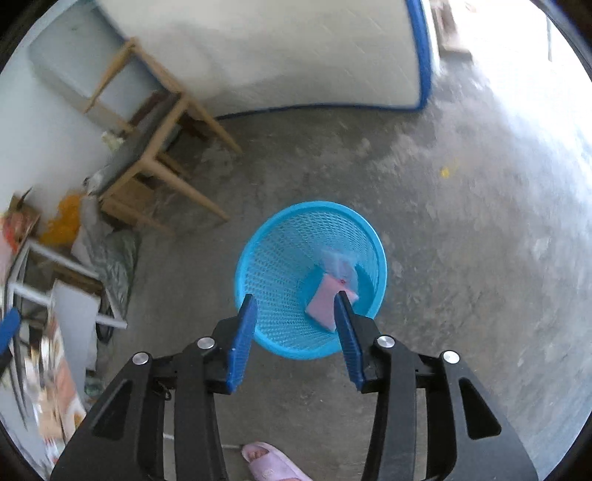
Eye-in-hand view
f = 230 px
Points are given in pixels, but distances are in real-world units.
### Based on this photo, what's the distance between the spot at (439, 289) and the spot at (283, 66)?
Roughly 35.1 in.

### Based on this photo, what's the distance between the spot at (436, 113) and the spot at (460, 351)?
Roughly 28.3 in.

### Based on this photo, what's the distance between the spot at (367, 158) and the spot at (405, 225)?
Roughly 9.7 in.

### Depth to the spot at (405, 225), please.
Roughly 19.6 in.

